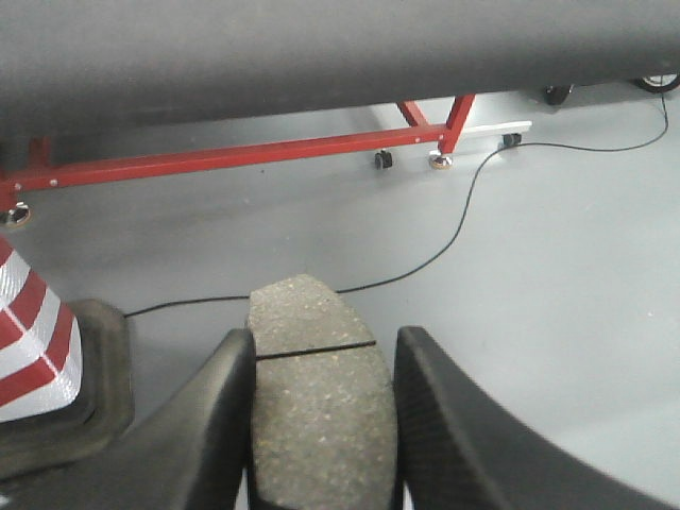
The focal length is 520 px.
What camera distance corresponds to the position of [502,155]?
184.8 cm

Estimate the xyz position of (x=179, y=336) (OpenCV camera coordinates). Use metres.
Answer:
(-0.367, 0.258, 1.301)

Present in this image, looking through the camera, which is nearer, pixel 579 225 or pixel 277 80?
pixel 277 80

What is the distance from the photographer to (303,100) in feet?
2.080

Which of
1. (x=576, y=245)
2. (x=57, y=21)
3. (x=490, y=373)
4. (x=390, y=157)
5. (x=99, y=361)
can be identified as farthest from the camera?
(x=390, y=157)

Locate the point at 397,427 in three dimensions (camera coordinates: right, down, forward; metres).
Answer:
(0.014, 0.040, 0.107)

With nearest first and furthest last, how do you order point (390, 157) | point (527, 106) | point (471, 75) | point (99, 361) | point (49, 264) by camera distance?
point (471, 75) < point (99, 361) < point (49, 264) < point (390, 157) < point (527, 106)

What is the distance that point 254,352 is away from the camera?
0.116 meters

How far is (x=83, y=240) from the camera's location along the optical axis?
58.06 inches

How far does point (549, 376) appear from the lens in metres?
1.298

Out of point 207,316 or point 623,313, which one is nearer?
point 207,316

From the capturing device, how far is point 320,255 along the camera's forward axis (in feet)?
4.922

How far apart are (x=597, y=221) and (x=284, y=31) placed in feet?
4.585

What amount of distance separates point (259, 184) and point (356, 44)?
42.58 inches

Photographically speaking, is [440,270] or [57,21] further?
[440,270]

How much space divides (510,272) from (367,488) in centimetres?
150.5

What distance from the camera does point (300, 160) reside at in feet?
5.775

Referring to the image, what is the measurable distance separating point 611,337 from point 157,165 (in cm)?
132.2

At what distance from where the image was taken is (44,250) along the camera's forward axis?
4.744 ft

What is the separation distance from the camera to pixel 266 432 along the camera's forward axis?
0.342 ft

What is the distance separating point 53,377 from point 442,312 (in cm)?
91.8

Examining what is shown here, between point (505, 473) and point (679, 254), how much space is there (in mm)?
1853

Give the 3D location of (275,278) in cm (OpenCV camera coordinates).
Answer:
(-14.2, 12.9, 143.4)
